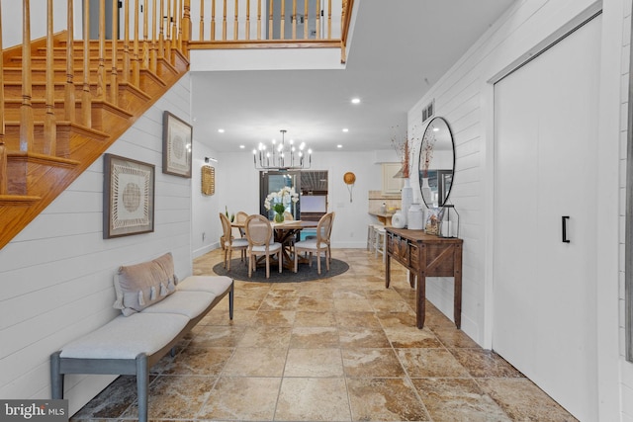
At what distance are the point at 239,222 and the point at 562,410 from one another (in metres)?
5.37

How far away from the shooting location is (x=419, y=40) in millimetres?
2441

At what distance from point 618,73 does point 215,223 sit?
23.5 feet

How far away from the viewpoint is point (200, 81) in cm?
327

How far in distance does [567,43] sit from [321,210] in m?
6.30

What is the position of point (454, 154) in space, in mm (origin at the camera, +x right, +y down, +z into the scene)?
(1300, -531, 2867)

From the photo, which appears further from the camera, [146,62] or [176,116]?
[176,116]

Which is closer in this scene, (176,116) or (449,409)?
(449,409)

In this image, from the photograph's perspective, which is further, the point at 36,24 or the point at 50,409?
the point at 36,24

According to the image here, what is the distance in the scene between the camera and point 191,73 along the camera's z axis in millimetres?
3088

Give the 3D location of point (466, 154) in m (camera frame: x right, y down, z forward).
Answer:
(1.30, -0.49, 2.64)

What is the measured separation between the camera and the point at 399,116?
454cm

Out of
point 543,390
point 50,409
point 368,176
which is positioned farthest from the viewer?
point 368,176

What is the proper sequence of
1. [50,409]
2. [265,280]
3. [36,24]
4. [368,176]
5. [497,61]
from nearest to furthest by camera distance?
[50,409], [497,61], [36,24], [265,280], [368,176]

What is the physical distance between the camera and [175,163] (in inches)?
109

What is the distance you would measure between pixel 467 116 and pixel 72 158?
112 inches

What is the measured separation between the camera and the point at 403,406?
1685 mm

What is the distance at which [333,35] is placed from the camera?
4.50 metres

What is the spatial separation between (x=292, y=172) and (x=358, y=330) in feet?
17.8

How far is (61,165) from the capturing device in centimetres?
152

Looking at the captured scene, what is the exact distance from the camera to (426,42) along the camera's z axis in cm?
247

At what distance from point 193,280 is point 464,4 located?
2921mm

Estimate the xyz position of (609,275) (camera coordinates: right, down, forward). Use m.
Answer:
(1.27, 0.28, 1.32)
